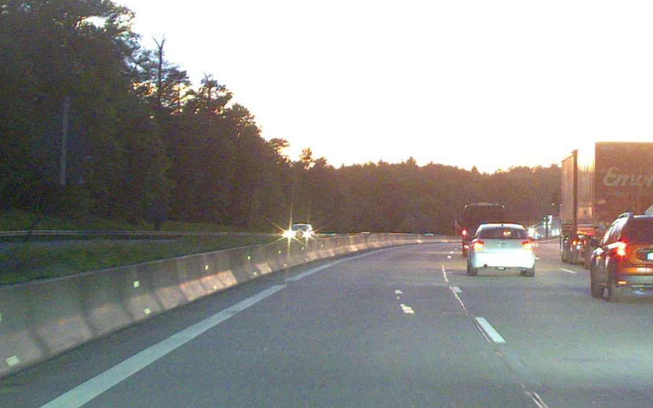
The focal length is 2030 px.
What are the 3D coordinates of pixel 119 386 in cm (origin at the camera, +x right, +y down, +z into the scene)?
(-171, 150, 1689)

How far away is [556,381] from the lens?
17726 millimetres

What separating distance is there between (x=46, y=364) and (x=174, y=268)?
1296 centimetres

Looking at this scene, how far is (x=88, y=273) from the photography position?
24053 mm

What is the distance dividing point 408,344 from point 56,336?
3.93 meters

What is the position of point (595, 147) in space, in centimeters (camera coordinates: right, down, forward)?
(918, -193, 6900)

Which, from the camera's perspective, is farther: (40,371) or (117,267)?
(117,267)

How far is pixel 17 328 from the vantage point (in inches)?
769

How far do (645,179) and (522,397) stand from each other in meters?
44.9

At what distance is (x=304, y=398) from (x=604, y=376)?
144 inches

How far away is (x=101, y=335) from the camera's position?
23.2 metres

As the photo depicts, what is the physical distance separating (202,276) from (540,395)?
2007cm

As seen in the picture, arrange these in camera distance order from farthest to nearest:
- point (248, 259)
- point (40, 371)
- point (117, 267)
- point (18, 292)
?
point (248, 259) → point (117, 267) → point (18, 292) → point (40, 371)

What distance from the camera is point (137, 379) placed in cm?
1762

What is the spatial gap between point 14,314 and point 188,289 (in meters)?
13.7

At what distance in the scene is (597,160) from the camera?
226ft

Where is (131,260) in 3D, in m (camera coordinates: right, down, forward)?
(-2.65, 0.76, 27.73)

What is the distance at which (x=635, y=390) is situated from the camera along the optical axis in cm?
1674

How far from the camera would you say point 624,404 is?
15567mm

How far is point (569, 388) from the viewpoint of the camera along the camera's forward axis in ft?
55.4

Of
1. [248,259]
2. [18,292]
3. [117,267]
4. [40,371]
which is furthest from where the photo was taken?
[248,259]
